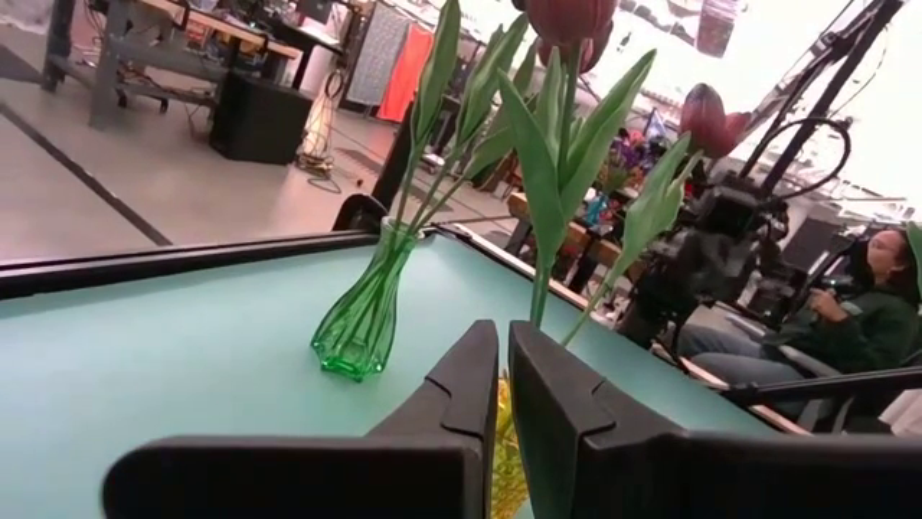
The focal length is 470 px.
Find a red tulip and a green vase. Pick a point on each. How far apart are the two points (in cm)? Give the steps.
Red tulip: at (715, 129), depth ≈ 31.1 cm
Green vase: at (353, 336), depth ≈ 37.3 cm
Offset in the image plane ≈ 29.6 cm
Depth offset = 37.3 - 31.1 = 6.2 cm
Total distance = √(offset in the image plane² + depth offset²) = √(29.6² + 6.2²) = 30.2 cm
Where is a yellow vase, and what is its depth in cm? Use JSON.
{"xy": [510, 488], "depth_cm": 27.1}
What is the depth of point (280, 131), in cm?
347.9
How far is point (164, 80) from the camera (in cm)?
322.4
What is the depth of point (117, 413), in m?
0.263
